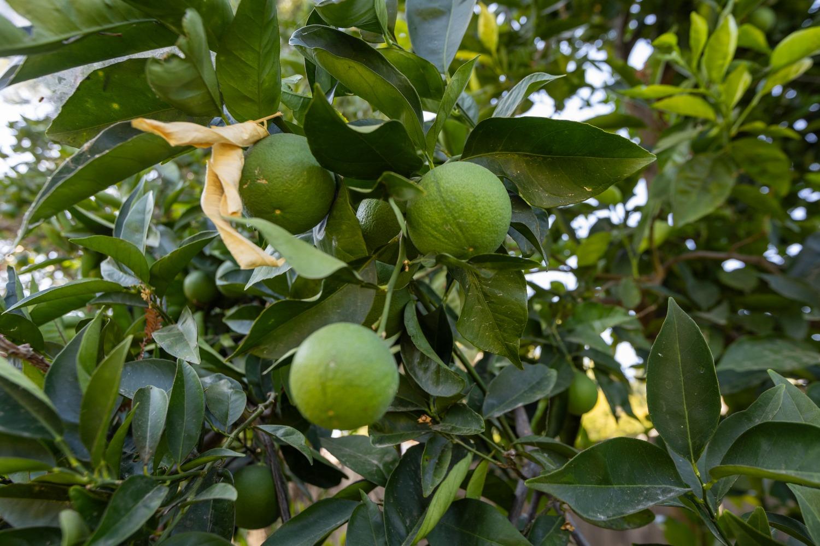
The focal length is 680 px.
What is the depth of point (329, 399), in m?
0.332
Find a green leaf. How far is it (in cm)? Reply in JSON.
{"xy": [554, 157], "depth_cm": 44.7}
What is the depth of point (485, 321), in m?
0.464
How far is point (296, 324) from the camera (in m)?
0.428
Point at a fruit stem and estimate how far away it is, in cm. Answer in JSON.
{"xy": [391, 287], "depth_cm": 37.8}
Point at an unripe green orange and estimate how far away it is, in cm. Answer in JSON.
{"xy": [343, 376], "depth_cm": 32.8}
